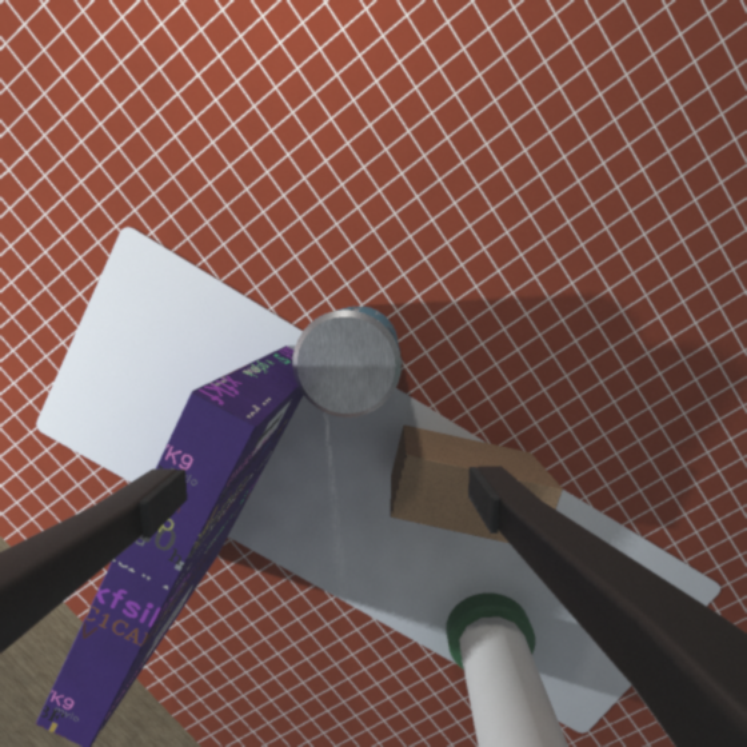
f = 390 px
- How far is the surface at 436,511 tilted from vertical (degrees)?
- 90°
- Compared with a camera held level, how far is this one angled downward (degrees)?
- 78°
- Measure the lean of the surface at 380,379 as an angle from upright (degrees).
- 90°
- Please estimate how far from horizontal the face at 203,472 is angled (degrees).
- 0°
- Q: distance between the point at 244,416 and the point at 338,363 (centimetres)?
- 8 centimeters
